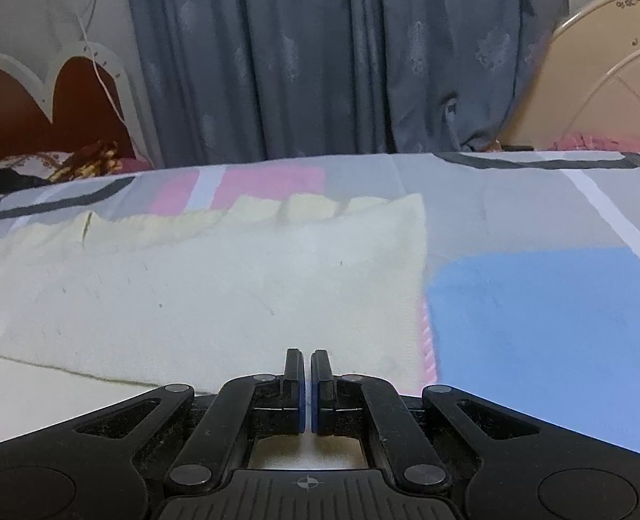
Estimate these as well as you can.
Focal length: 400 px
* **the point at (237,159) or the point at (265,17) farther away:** the point at (237,159)
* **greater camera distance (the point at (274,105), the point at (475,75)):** the point at (274,105)
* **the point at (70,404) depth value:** 162 millimetres
